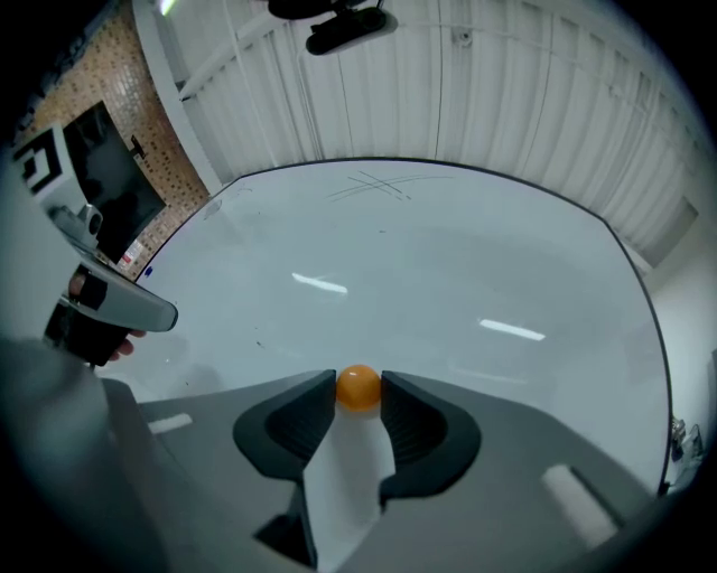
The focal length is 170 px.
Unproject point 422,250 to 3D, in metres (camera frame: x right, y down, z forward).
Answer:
(0.065, -0.037, 0.168)

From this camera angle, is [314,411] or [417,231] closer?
[314,411]

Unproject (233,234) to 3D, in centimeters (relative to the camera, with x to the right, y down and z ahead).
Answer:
(-22.2, -9.0, 25.0)

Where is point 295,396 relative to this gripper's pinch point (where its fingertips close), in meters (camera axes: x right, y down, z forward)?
(-0.021, -0.005, -0.044)

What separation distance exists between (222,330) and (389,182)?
32.6cm

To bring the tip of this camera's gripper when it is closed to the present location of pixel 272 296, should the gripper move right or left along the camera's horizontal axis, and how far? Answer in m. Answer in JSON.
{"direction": "left", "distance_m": 0.081}

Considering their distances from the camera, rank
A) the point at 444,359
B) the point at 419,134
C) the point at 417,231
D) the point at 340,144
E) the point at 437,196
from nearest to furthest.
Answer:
1. the point at 444,359
2. the point at 417,231
3. the point at 437,196
4. the point at 419,134
5. the point at 340,144

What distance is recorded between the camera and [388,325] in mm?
128

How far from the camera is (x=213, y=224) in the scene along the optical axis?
303 millimetres

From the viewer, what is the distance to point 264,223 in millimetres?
249

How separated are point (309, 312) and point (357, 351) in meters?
0.06

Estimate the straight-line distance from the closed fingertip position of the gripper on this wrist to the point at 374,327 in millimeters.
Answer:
35

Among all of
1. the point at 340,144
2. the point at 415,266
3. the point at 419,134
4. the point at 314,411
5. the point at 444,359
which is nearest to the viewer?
the point at 314,411

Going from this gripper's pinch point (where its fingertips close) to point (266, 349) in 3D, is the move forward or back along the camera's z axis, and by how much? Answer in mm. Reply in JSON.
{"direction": "forward", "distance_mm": 21}

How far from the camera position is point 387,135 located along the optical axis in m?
1.17

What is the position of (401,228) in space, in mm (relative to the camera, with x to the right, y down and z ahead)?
(49, -67, 191)

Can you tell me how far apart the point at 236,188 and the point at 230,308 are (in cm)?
50.1

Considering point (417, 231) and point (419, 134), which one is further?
point (419, 134)

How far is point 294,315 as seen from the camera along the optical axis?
14.4 centimetres

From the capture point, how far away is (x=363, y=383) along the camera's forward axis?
110 millimetres

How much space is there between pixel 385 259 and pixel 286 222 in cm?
17.2

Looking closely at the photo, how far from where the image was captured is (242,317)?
0.489 ft

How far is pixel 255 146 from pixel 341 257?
2.31 m

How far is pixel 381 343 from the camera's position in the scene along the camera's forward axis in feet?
0.40

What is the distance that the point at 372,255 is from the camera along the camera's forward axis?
0.17 m

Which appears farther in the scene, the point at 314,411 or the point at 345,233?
the point at 345,233

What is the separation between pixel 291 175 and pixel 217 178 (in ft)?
8.04
